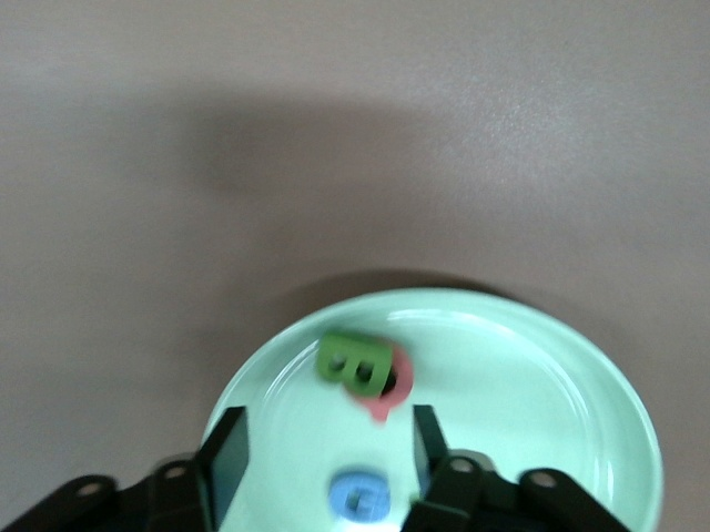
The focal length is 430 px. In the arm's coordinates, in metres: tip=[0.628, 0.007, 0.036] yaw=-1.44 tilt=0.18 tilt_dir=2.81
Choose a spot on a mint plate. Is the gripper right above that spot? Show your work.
Mint plate: at (533, 389)
Going straight down, the gripper lands at: (340, 370)
Error right in the image ≈ 0.088 m
Error up in the image ≈ -0.006 m
Image right, in the arm's axes = (cos(yaw), sin(yaw)) = (cos(-1.44), sin(-1.44)) = (0.130, -0.991)
Image up, in the arm's axes = (-sin(yaw), cos(yaw)) = (0.991, 0.130)
Move = error right × image right + error up × image up = 0.088 × (0.130, -0.991) + (-0.006) × (0.991, 0.130) = (0.005, -0.088) m
New position = tip + move = (0.628, 0.007) + (0.005, -0.088) = (0.633, -0.081) m
Length of the move = √(0.005² + (-0.088)²) = 0.088 m
Lined up (within 0.02 m)? 0.088 ≥ 0.02, so no
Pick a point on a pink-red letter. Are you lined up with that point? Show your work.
Pink-red letter: at (399, 382)
Going straight down, the gripper lands at: (340, 370)
Error right in the image ≈ 0.027 m
Error up in the image ≈ 0.000 m
Image right, in the arm's axes = (cos(yaw), sin(yaw)) = (cos(-1.44), sin(-1.44)) = (0.130, -0.991)
Image up, in the arm's axes = (-sin(yaw), cos(yaw)) = (0.991, 0.130)
Move = error right × image right + error up × image up = 0.027 × (0.130, -0.991) + 0.000 × (0.991, 0.130) = (0.004, -0.027) m
New position = tip + move = (0.628, 0.007) + (0.004, -0.027) = (0.632, -0.020) m
Length of the move = √(0.004² + (-0.027)²) = 0.027 m
Lined up (within 0.02 m)? 0.027 ≥ 0.02, so no
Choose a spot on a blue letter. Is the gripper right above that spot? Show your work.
Blue letter: at (359, 494)
Going straight down, the gripper lands at: (340, 370)
Error right in the image ≈ 0.008 m
Error up in the image ≈ -0.067 m
Image right, in the arm's axes = (cos(yaw), sin(yaw)) = (cos(-1.44), sin(-1.44)) = (0.130, -0.991)
Image up, in the arm's axes = (-sin(yaw), cos(yaw)) = (0.991, 0.130)
Move = error right × image right + error up × image up = 0.008 × (0.130, -0.991) + (-0.067) × (0.991, 0.130) = (-0.065, -0.017) m
New position = tip + move = (0.628, 0.007) + (-0.065, -0.017) = (0.563, -0.010) m
Length of the move = √((-0.065)² + (-0.017)²) = 0.067 m
Lined up (within 0.02 m)? 0.067 ≥ 0.02, so no
